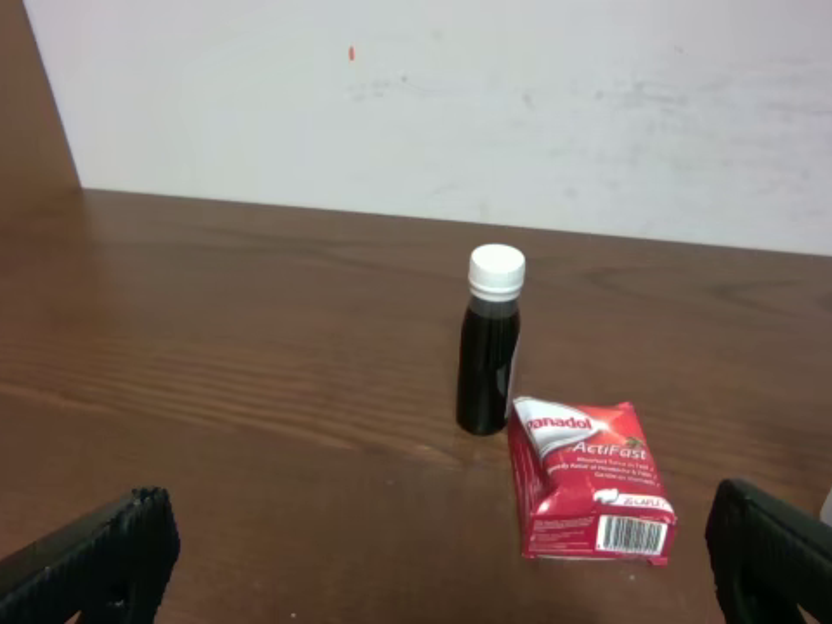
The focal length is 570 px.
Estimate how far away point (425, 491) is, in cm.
30.9
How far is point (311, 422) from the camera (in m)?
0.354
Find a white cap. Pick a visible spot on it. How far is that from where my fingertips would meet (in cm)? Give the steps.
Where the fingertips would meet: pixel (423, 513), depth ≈ 9.5 cm
White cap: pixel (496, 276), depth ≈ 29.7 cm
Forward = object depth - fingertip depth = 29.7 - 9.5 = 20.2 cm
Right of the fingertips ≈ 3.7 cm
Down from the fingertips ≈ -5.3 cm
Straight-line distance = √(forward² + right² + down²) = √(20.2² + 3.7² + (-5.3)²) = 21.2 cm
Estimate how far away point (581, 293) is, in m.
0.499
